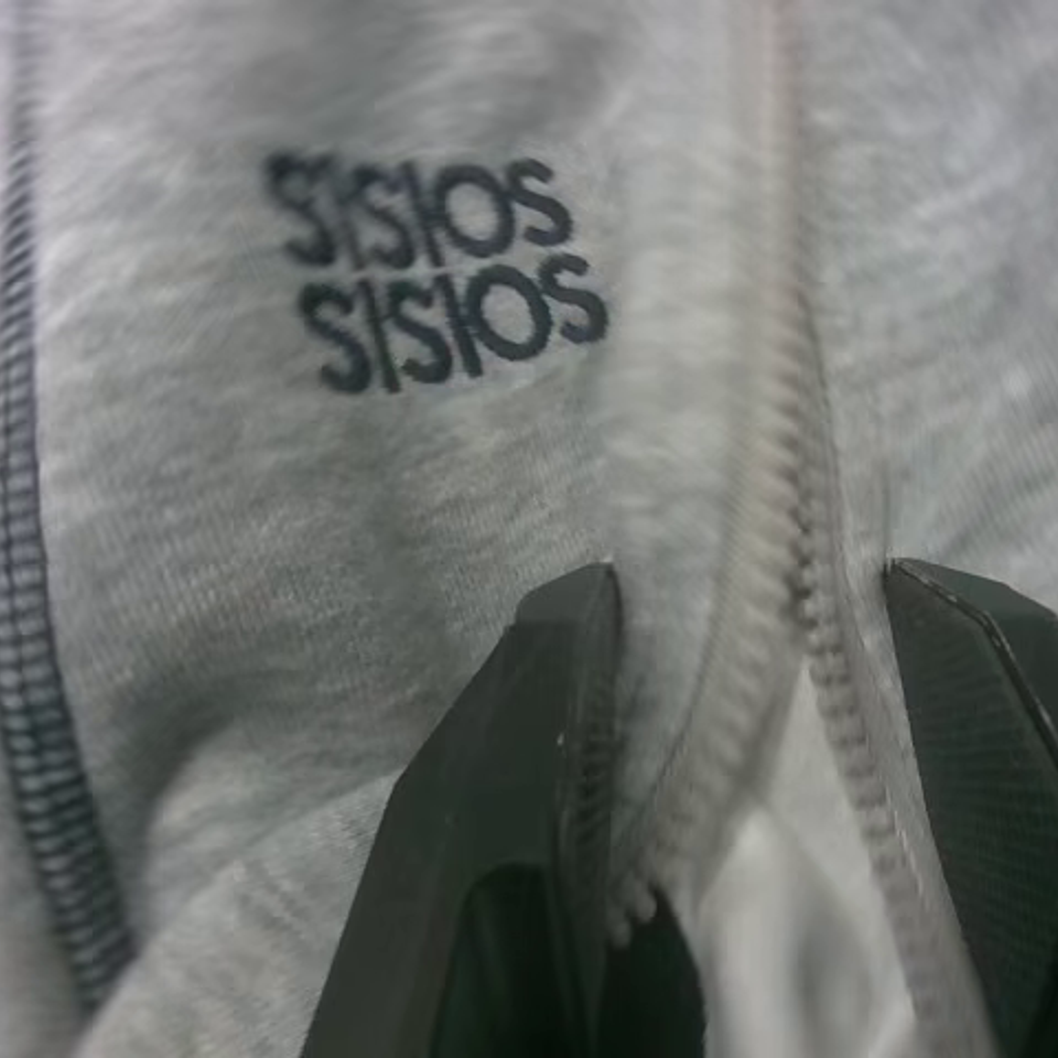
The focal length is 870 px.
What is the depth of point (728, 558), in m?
0.102
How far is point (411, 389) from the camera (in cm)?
10.2
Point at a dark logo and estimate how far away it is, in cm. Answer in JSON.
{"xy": [415, 318], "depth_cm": 10.2}
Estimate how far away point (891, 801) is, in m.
0.098
